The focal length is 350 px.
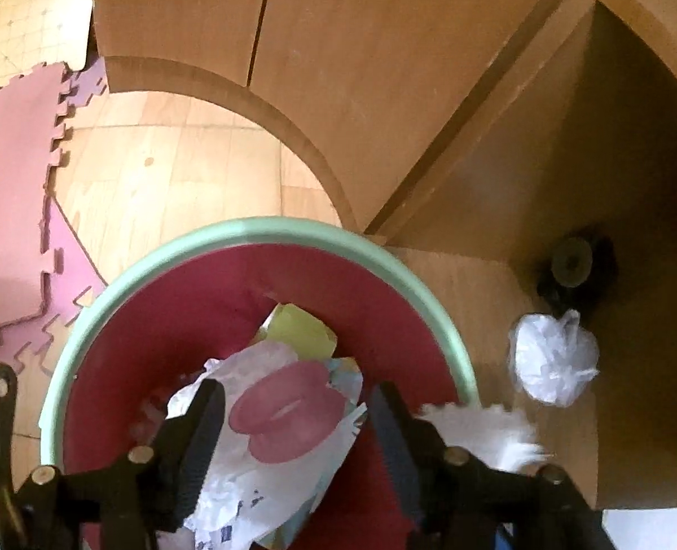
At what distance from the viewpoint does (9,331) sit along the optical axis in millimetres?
285

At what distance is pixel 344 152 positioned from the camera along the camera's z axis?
379mm

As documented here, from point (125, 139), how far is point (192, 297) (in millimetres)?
436

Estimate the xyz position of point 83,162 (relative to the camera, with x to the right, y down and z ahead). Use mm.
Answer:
(-393, -189, 417)

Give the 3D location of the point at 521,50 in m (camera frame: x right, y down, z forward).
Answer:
(0.123, -0.147, 0.168)

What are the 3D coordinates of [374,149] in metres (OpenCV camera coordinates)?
(0.038, -0.125, 0.330)

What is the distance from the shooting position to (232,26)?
1.164 feet

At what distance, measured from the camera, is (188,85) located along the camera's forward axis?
507 mm

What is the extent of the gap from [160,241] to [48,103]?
39.8 centimetres

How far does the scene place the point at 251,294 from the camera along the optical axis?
23.3cm

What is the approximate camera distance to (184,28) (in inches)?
14.39

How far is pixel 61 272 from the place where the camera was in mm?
342

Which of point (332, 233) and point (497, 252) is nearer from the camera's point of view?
point (332, 233)

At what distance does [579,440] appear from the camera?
1.218 ft

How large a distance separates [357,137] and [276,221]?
214 mm

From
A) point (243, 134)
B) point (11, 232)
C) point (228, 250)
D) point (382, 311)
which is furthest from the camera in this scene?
point (243, 134)

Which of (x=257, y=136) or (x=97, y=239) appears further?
(x=257, y=136)

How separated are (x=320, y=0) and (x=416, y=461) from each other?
1.290ft

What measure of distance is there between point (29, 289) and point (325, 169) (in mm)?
444

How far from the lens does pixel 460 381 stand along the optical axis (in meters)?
0.195

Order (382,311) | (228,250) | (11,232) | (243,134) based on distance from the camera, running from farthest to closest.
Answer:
(243,134) > (11,232) > (382,311) > (228,250)

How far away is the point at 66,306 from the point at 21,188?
0.222 metres

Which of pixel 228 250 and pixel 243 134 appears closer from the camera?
pixel 228 250
